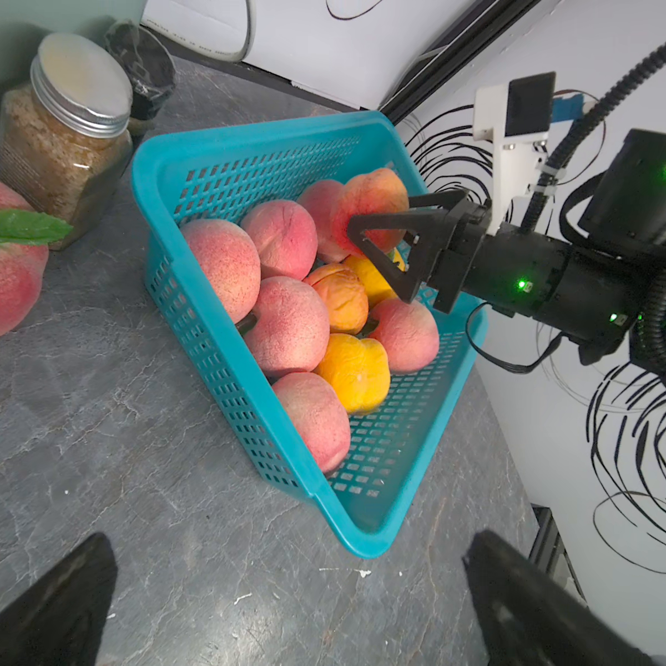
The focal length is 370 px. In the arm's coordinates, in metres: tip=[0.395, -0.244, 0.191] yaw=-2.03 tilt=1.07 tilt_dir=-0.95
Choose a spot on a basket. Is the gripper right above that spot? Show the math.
Basket: at (256, 135)
Going straight down, the gripper lands at: (89, 530)
Offset right in the image ≈ 0.034 m
Offset up in the image ≈ 0.233 m
Image right, in the arm's axes = (cos(yaw), sin(yaw)) = (cos(-2.03), sin(-2.03)) = (-0.443, -0.896)
Image up, in the arm's axes = (-sin(yaw), cos(yaw)) = (0.896, -0.443)
Move = offset right × image right + offset up × image up = 0.034 × (-0.443, -0.896) + 0.233 × (0.896, -0.443) = (0.194, -0.134) m
New position = tip + move = (0.395, -0.244) + (0.194, -0.134) = (0.589, -0.378) m
Length of the move = √(0.194² + (-0.134)²) = 0.236 m
Lined up (within 0.02 m)? 0.236 ≥ 0.02, so no
